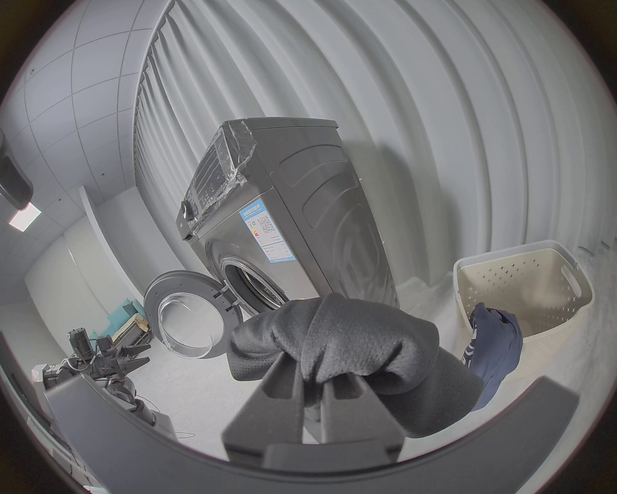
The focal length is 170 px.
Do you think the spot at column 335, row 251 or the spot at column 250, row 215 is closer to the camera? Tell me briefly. Should be the spot at column 250, row 215.
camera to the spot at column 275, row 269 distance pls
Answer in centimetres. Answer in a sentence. The spot at column 275, row 269 sits about 32.2 centimeters away.
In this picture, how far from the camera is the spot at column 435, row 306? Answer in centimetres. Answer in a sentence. I'd estimate 64.7 centimeters.
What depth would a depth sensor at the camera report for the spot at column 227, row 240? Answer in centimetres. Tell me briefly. Somewhere near 36.6 centimeters.
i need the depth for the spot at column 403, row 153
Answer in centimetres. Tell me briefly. Roughly 49.2 centimeters from the viewpoint.
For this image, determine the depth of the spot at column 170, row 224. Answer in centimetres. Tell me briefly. 228.9 centimeters from the camera.
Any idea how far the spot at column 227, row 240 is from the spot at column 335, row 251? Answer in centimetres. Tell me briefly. Estimated: 24.8 centimeters.
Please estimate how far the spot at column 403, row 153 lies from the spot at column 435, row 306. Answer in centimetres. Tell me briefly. 68.6 centimeters
